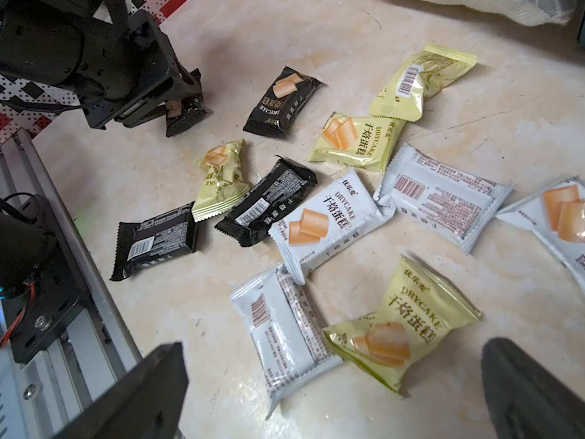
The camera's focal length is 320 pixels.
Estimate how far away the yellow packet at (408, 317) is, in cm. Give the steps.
Real size ≈ 7.0 cm
Edges: (358, 365), (447, 281)
Size in pixels = √((447 − 358)² + (365 − 281)²) = 122 px
Depth = focal length × real size / size in pixels = 320 × 7.0 / 122 = 18.4 cm
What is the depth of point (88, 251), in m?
0.33
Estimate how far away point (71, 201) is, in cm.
38.0
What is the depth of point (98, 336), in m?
0.27
